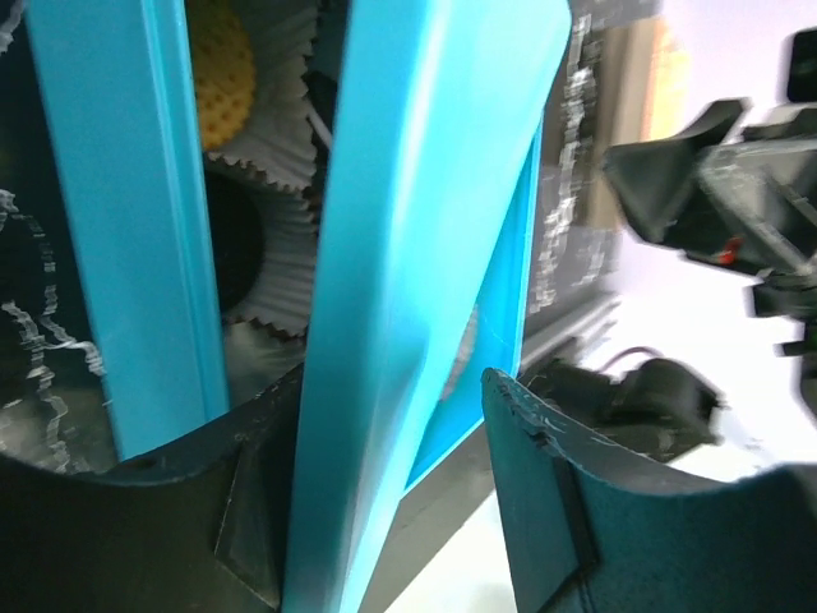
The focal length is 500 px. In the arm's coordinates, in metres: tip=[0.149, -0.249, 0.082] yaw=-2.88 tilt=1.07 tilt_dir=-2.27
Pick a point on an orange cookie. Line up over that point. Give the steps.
Orange cookie: pixel (220, 41)
Where the gripper would land: (284, 338)
Error right in the image ≈ -0.012 m
Error up in the image ≈ 0.092 m
Image right, in the arm's axes = (cos(yaw), sin(yaw)) = (cos(-2.88), sin(-2.88)) = (-0.966, -0.259)
Image up, in the arm's axes = (-sin(yaw), cos(yaw)) = (0.259, -0.966)
Move = error right × image right + error up × image up = -0.012 × (-0.966, -0.259) + 0.092 × (0.259, -0.966) = (0.035, -0.086) m
Target = tip + move = (0.149, -0.249) + (0.035, -0.086) = (0.184, -0.335) m
Length of the move = √(0.035² + (-0.086)²) = 0.093 m
Lined up before moving (within 0.02 m)? 0.093 ≥ 0.02, so no
